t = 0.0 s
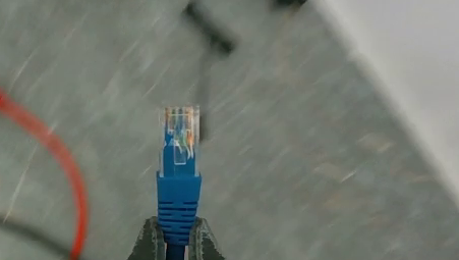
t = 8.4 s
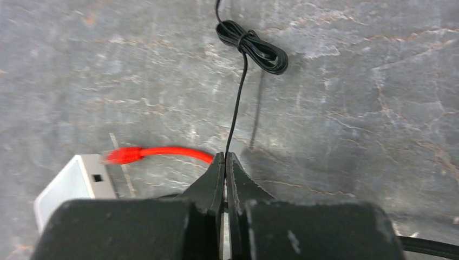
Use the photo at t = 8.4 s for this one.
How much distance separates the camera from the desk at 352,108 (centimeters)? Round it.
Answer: 14
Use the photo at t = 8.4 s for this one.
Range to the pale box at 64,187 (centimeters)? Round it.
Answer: 23
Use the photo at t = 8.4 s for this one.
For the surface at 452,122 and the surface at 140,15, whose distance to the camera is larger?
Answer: surface at 140,15
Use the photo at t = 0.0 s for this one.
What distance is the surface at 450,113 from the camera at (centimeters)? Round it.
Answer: 49
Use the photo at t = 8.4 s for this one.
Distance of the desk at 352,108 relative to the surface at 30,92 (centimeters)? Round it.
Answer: 39
